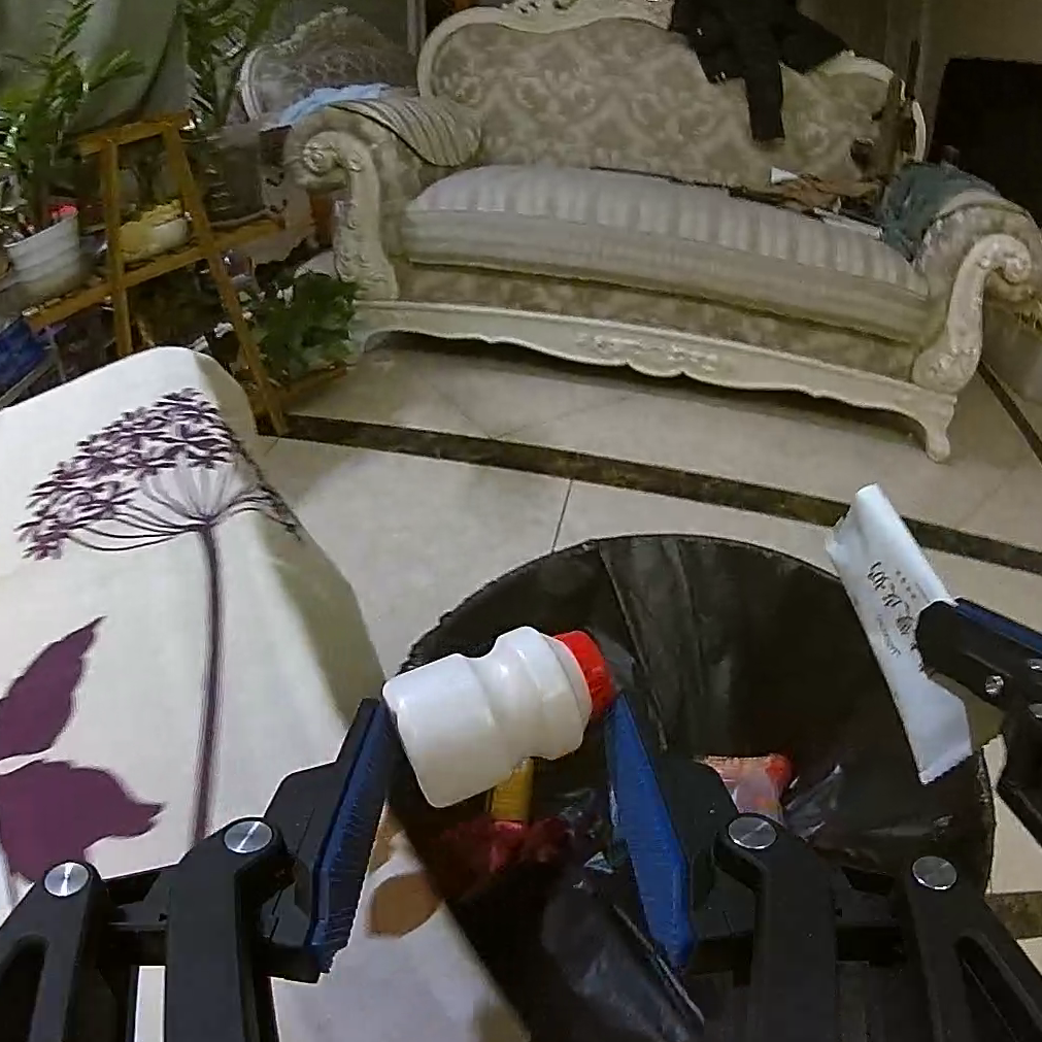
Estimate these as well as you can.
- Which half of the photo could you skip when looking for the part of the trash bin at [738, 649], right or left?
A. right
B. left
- B
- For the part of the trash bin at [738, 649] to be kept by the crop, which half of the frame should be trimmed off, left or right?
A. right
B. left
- B
